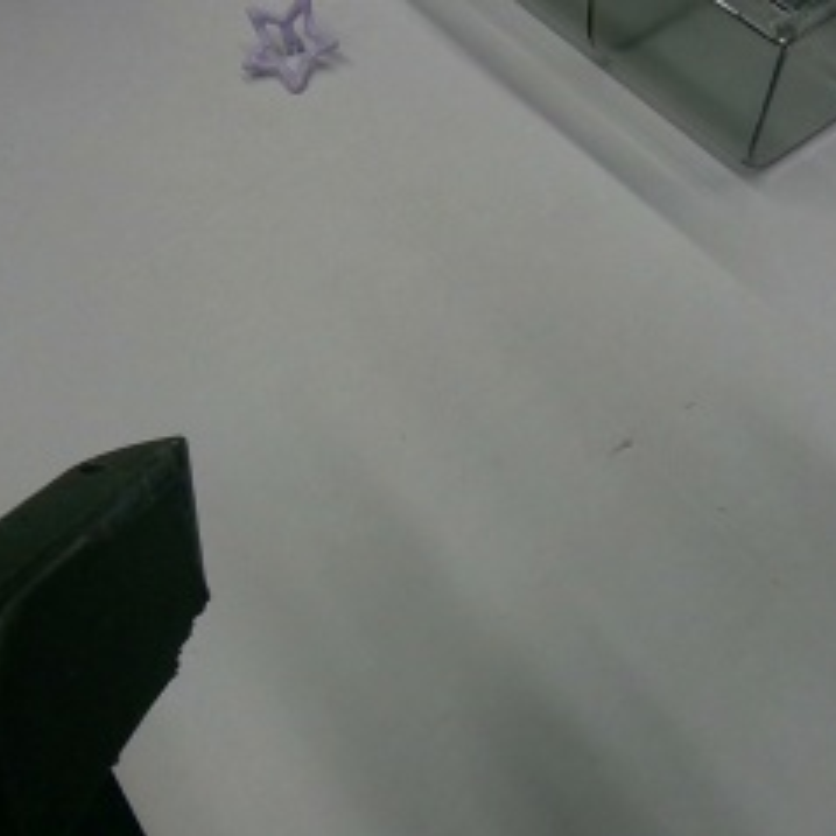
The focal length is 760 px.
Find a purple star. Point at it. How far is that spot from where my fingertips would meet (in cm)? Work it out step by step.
Where the fingertips would meet: at (562, 462), depth: about 11.2 cm
Purple star: at (288, 50), depth: about 23.6 cm
Ahead = object depth - fingertip depth = 23.6 - 11.2 = 12.4 cm
Right of the fingertips: about -7.5 cm
Down from the fingertips: about -12.1 cm
Total distance = sqrt(ahead^2 + right^2 + down^2) = sqrt(12.4^2 + (-7.5)^2 + (-12.1)^2) = 18.9 cm
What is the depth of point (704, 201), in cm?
20.2
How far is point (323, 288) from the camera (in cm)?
19.5
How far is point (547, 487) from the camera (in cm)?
16.9
